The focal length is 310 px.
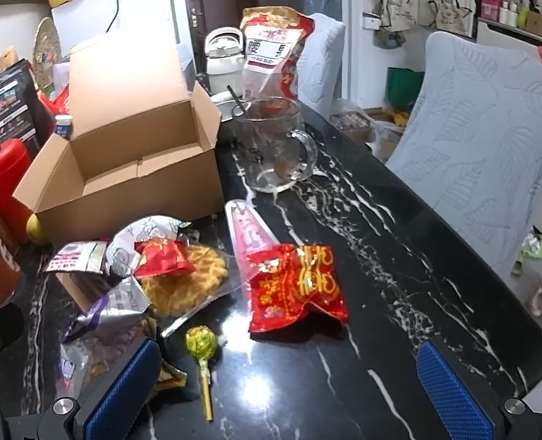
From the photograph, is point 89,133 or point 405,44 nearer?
point 89,133

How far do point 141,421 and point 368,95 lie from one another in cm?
239.7

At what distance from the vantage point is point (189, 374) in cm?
22.9

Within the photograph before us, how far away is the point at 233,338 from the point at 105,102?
0.480 metres

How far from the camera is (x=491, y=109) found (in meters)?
0.518

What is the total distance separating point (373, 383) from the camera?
0.208 m

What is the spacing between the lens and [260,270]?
0.924 ft

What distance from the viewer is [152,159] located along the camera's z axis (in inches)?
20.69

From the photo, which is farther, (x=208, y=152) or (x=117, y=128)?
(x=117, y=128)

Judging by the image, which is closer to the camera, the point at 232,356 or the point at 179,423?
the point at 179,423

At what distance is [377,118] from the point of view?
2.187 metres

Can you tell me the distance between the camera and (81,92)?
479mm

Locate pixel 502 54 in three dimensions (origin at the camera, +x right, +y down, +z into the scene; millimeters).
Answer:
(519, -400, 492)

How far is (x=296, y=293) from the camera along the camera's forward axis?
0.817 ft

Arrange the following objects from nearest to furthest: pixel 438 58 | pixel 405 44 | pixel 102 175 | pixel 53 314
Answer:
pixel 53 314 → pixel 102 175 → pixel 438 58 → pixel 405 44

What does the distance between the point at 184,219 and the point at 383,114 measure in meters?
2.234

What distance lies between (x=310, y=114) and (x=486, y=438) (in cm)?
64.6

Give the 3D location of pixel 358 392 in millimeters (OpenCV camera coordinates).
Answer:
(66, 131, 204)

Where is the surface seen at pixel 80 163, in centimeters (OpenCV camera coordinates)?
(-35.1, -11.1, 49.0)

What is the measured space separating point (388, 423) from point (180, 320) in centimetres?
18.1

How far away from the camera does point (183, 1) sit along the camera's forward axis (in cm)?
92.8

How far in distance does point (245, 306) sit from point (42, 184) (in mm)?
319

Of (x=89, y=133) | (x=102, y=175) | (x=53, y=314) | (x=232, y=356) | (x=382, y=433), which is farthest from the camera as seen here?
(x=102, y=175)
